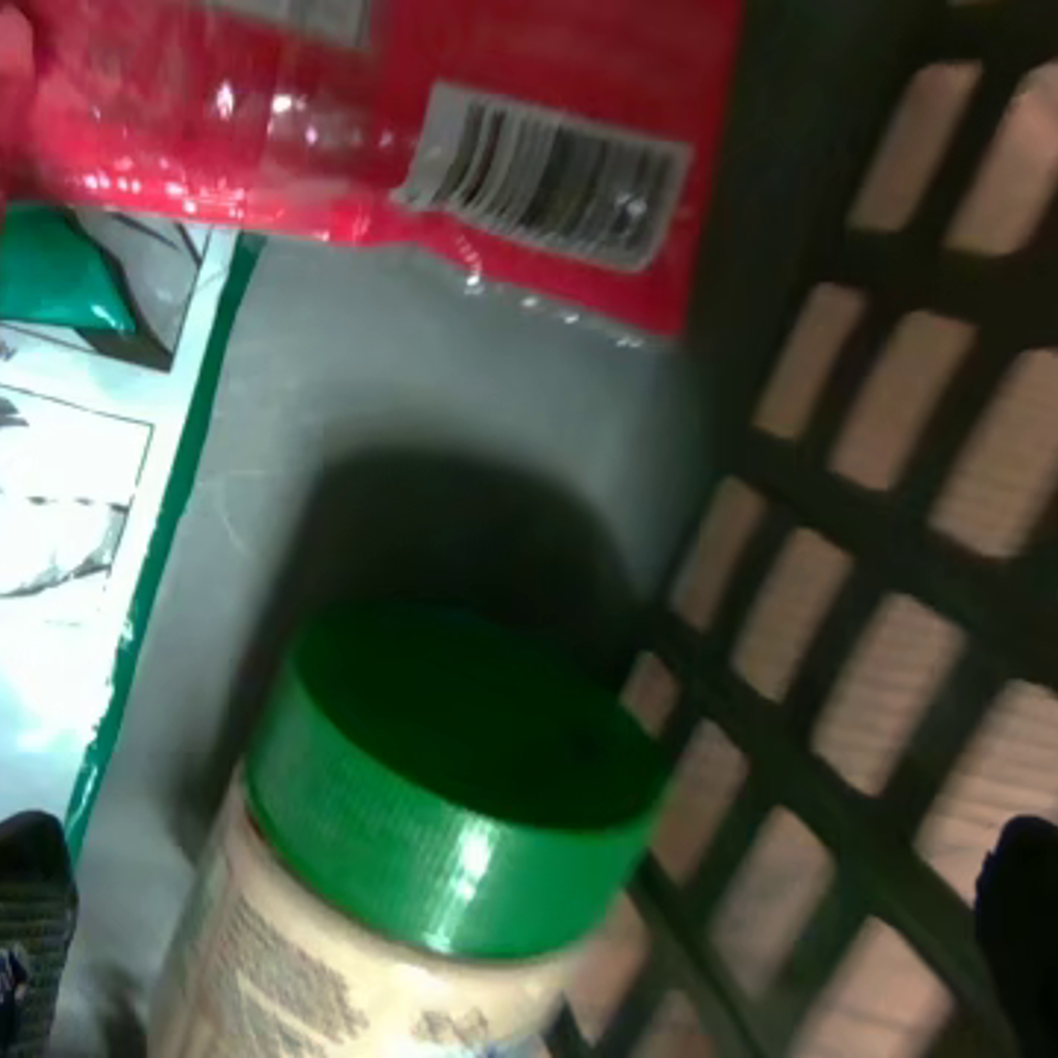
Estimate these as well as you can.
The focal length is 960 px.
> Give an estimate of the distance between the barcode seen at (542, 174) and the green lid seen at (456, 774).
approx 0.096 metres
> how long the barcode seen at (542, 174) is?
0.043 metres, roughly.
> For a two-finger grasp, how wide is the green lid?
About 0.066 metres.
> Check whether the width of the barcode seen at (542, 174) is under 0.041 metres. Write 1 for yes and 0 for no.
1
